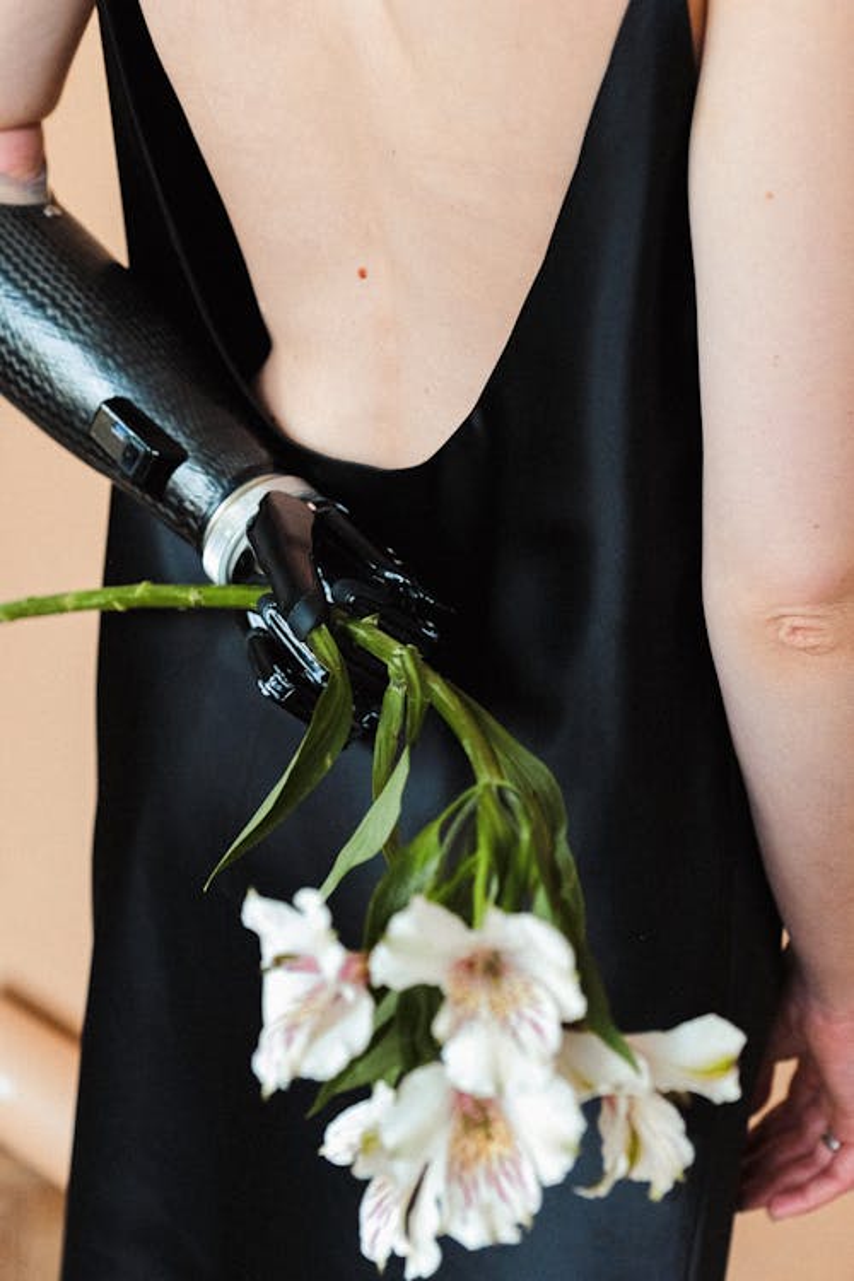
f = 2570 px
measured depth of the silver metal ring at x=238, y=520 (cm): 127.7
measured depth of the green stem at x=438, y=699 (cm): 108.9
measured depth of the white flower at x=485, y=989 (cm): 88.7
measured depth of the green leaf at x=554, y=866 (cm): 96.7
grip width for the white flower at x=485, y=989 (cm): 7.2
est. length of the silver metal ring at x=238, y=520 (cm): 5.9
